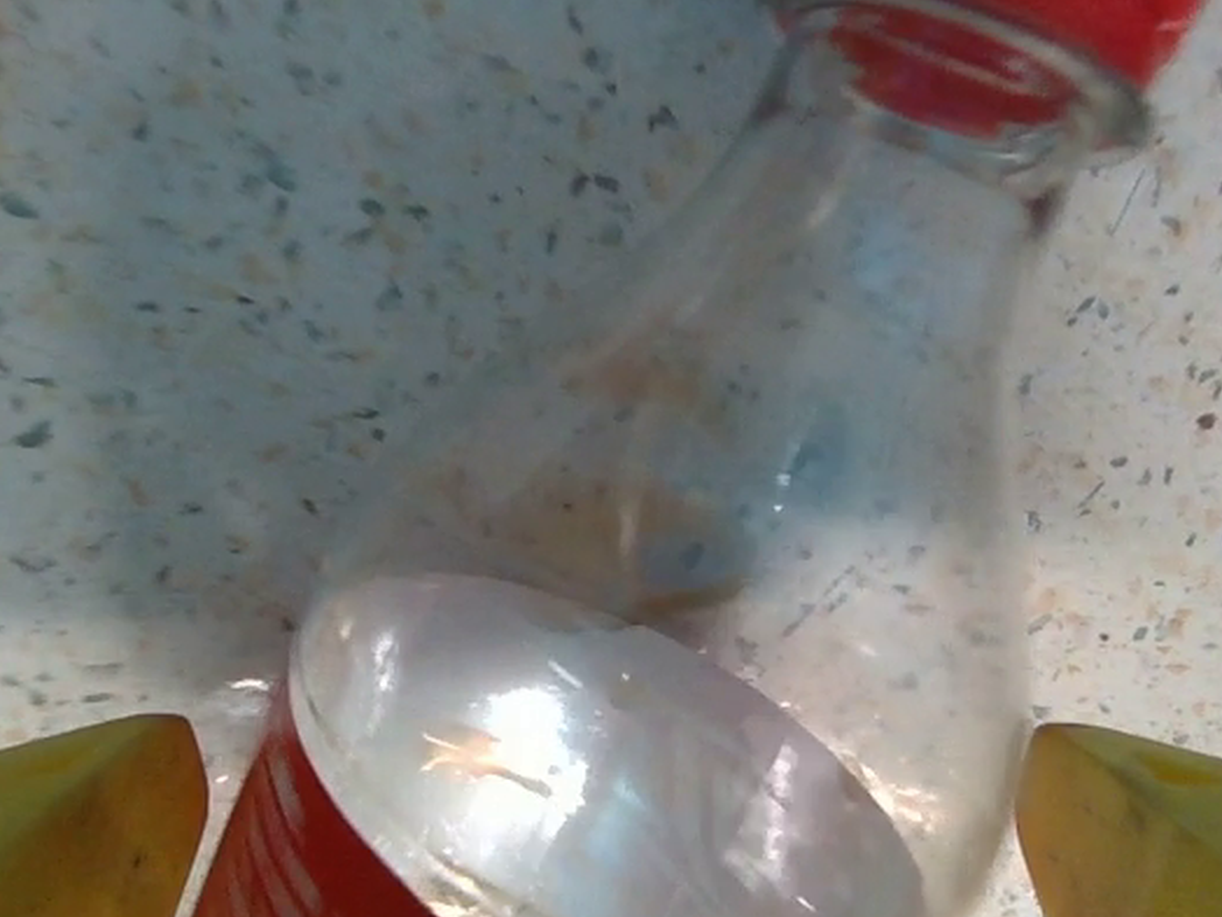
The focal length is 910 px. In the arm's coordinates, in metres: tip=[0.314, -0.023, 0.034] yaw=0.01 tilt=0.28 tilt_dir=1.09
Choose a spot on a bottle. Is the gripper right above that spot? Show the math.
Bottle: pixel (649, 712)
Where the gripper would land: (604, 757)
Gap right in the image ≈ 0.006 m
Gap up in the image ≈ 0.003 m
Image right, in the arm's axes = (cos(yaw), sin(yaw)) = (cos(0.01), sin(0.01)) = (1.000, 0.010)
Image up, in the arm's axes = (-sin(yaw), cos(yaw)) = (-0.010, 1.000)
Move = gap right × image right + gap up × image up = 0.006 × (1.000, 0.010) + 0.003 × (-0.010, 1.000) = (0.006, 0.003) m
New position = tip + move = (0.314, -0.023) + (0.006, 0.003) = (0.320, -0.020) m
Distance to move = √(0.006² + 0.003²) = 0.007 m
Lined up (within 0.02 m)? 0.007 < 0.02, so yes
